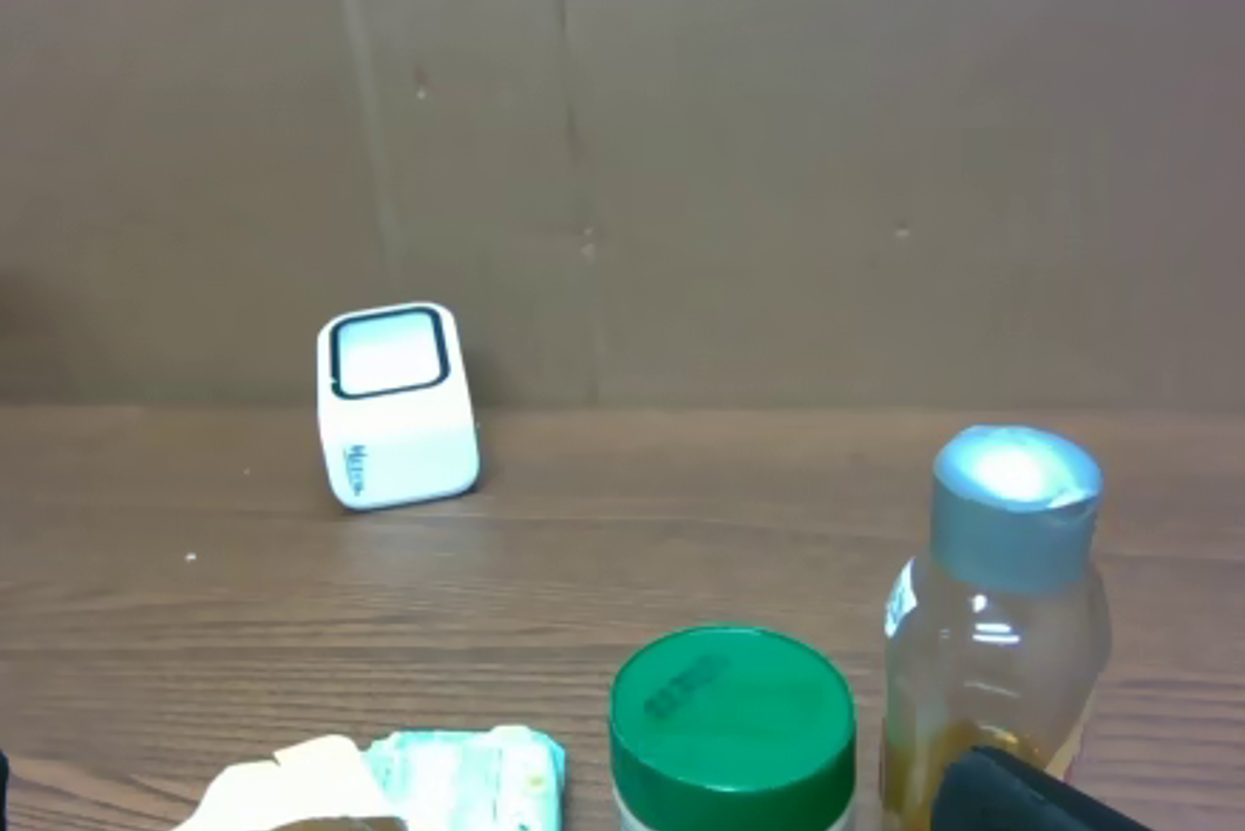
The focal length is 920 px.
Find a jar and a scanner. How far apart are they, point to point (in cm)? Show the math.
Jar: pixel (733, 795), depth ~ 22.1 cm
Scanner: pixel (389, 406), depth ~ 53.6 cm
Difference in the image plane ~ 16.2 cm
Depth difference = 53.6 - 22.1 = 31.5 cm
Straight-line distance = sqrt(difference in the image plane**2 + depth difference**2) = sqrt(16.2**2 + 31.5**2) = 35.4 cm
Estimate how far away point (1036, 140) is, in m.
0.49
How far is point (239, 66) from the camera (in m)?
0.63
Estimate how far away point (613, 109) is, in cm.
56.0
